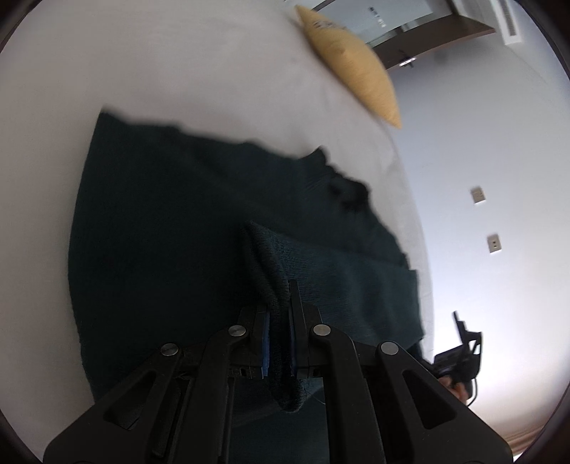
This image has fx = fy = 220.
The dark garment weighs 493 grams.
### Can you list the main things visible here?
Dark garment, pale surface, yellow object, wall sockets or switches, black gripper parts

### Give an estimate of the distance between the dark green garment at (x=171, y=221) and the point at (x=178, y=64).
Approx. 5.5 inches.

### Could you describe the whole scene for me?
A dark teal garment lies spread on a pale, smooth surface, with part of it bunched up near the black gripper at the bottom. A yellow object sits near the far edge of the surface. Beyond it are a light floor or wall with two small square plates and some dark equipment at the right.

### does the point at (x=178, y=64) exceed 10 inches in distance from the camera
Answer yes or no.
No.

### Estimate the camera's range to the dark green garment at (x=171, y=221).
Approx. 4.1 inches.

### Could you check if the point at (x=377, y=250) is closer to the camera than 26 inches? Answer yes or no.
Yes.

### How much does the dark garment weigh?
The dark garment weighs 493 grams.

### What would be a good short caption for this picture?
A gripper pinching a dark garment on a pale surface

